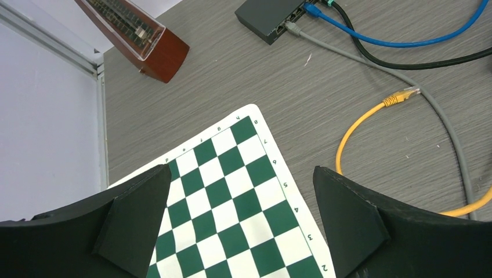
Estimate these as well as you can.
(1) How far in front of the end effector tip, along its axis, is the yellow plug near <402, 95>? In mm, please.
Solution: 163mm.
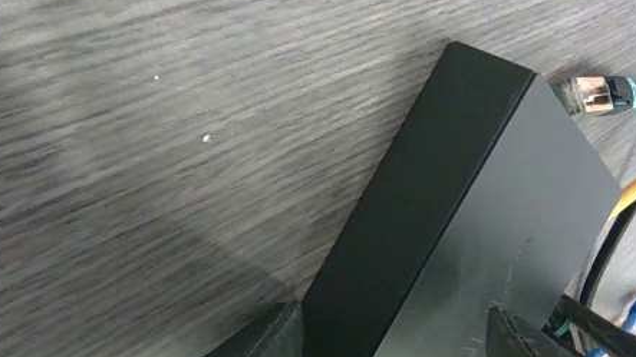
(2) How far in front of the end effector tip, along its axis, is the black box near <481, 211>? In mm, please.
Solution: 18mm.
